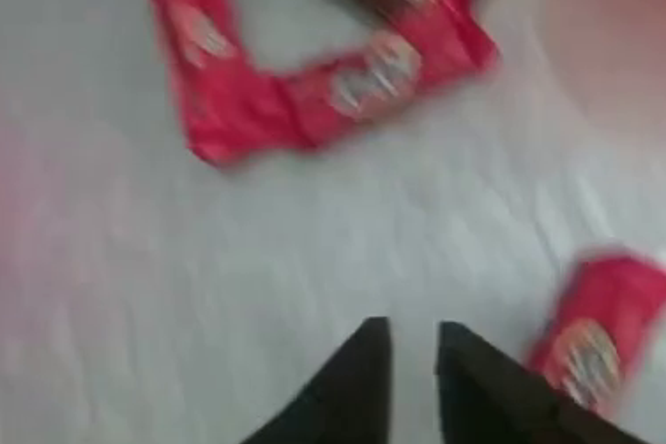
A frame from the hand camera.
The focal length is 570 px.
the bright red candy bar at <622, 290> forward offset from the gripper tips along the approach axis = 69 millimeters
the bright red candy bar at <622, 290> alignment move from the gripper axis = right 72 millimeters; down 23 millimeters
